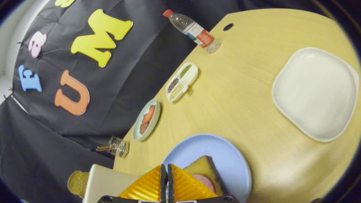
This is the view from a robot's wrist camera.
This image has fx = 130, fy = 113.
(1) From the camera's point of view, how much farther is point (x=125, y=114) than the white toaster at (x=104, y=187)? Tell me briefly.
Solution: Estimated 0.648 metres.
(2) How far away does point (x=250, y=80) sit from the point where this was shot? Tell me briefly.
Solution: About 0.250 metres.
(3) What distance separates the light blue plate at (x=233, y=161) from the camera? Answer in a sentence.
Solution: I'd estimate 0.167 metres.
